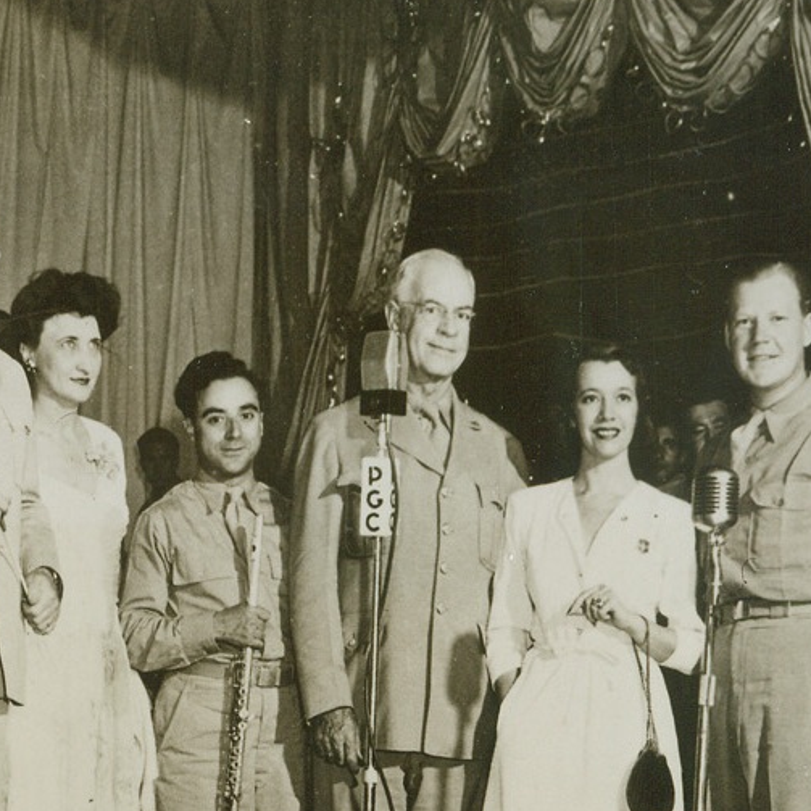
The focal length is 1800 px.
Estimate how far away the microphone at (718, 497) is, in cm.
371.7
